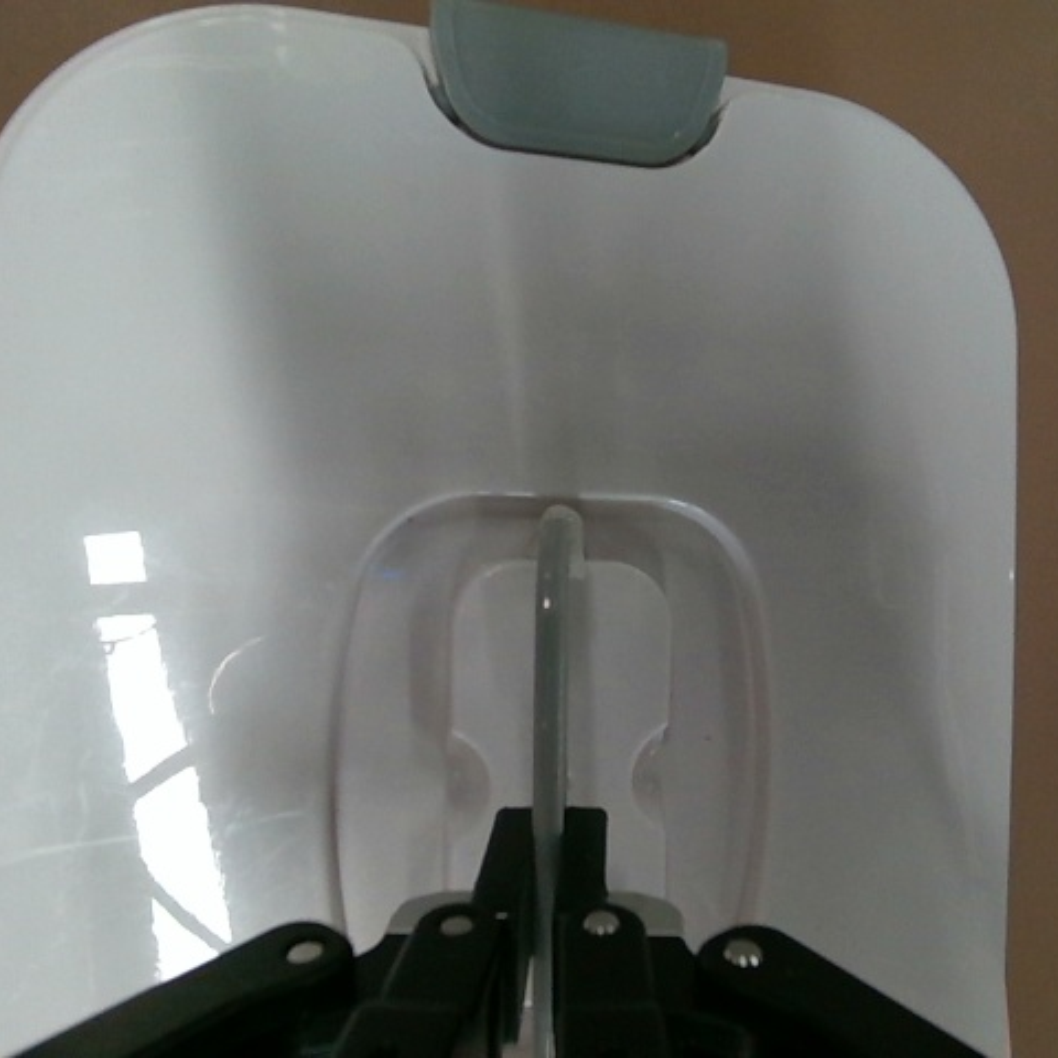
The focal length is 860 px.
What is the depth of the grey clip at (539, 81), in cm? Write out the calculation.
Actual size ~ 6.0 cm
Edge pixels: (438, 64), (712, 110)
Size in the image = sqrt((712 - 438)**2 + (110 - 64)**2) = 278 px
Depth = focal length * actual size / size in the image = 860 * 6.0 / 278 = 18.6 cm
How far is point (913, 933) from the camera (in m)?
0.21
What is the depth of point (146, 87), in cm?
16.7
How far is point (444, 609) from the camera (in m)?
0.19
